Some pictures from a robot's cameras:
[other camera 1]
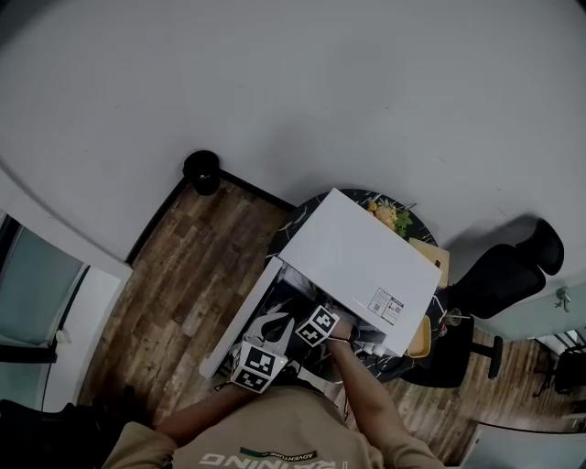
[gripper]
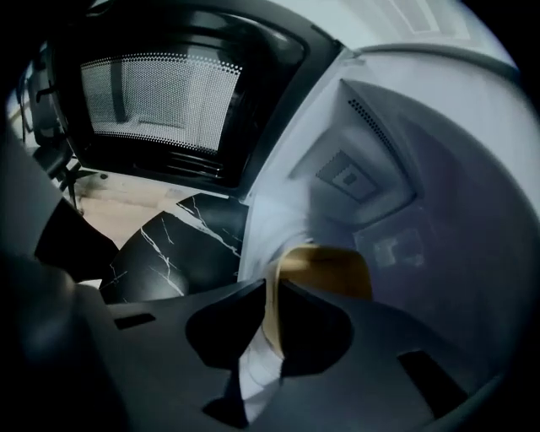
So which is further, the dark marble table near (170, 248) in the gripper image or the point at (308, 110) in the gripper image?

dark marble table near (170, 248) in the gripper image

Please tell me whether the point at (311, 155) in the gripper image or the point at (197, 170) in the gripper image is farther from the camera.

point at (197, 170) in the gripper image

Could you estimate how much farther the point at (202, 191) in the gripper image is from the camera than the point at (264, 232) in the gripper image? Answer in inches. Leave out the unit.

1.1

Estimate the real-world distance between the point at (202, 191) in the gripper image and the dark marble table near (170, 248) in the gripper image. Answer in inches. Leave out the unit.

4.3

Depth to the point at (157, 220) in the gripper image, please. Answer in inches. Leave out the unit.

6.2

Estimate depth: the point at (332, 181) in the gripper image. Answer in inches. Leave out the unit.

6.9

